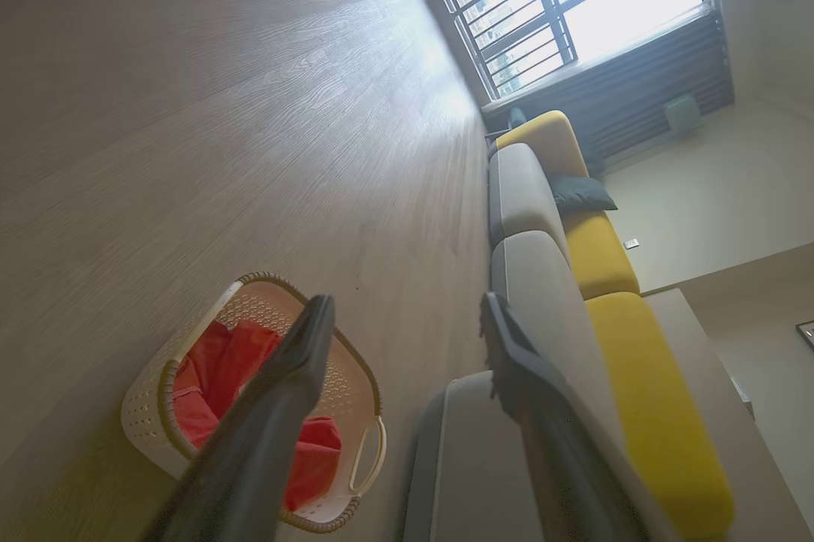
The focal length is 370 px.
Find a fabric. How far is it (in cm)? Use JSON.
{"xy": [522, 211], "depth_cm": 203.3}
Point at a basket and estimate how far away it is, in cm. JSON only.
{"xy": [261, 298], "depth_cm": 48.7}
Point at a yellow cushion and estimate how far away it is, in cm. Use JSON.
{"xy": [673, 456], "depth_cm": 140.2}
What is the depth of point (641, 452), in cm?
144.0
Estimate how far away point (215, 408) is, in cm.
41.4
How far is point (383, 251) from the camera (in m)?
1.04
